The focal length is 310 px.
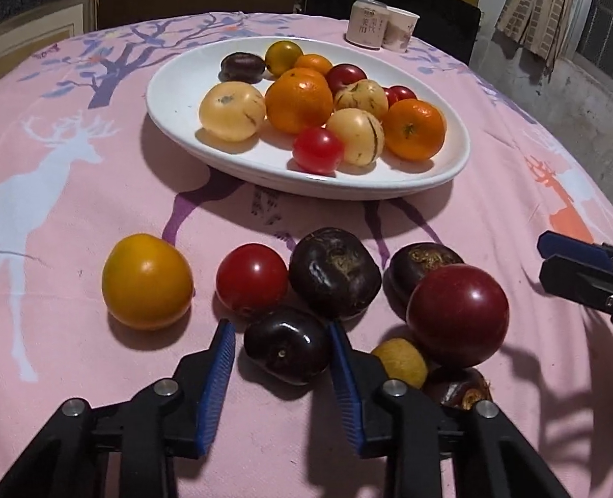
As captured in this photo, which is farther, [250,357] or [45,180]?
[45,180]

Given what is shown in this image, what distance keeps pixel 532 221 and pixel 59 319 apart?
32.5cm

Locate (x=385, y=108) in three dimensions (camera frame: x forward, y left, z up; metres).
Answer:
(0.206, -0.058, 0.101)

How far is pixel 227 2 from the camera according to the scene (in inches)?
37.74

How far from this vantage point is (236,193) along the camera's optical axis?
0.18 m

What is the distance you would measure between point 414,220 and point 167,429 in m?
0.17

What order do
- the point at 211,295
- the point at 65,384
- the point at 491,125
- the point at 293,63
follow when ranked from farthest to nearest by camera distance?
1. the point at 491,125
2. the point at 293,63
3. the point at 211,295
4. the point at 65,384

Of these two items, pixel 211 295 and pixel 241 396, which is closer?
pixel 241 396

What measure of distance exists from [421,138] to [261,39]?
0.705 ft

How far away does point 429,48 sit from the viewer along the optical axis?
1.829 feet

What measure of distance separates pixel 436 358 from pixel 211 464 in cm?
9.2

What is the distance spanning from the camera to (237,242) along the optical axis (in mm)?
155

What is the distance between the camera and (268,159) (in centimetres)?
19.2

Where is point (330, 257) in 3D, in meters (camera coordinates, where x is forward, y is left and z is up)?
(0.126, -0.010, -0.003)

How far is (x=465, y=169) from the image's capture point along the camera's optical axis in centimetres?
24.7

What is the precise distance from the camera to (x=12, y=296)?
4.08 inches

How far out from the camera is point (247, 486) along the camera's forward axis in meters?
0.09

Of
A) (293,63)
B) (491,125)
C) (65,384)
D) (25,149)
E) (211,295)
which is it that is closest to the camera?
(65,384)

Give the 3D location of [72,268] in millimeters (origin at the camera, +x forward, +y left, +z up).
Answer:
(124, 116, -10)

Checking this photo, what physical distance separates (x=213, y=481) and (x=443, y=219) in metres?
0.20

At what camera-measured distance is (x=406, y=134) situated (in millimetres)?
194

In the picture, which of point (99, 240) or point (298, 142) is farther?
point (298, 142)

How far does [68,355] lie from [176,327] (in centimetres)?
5.2
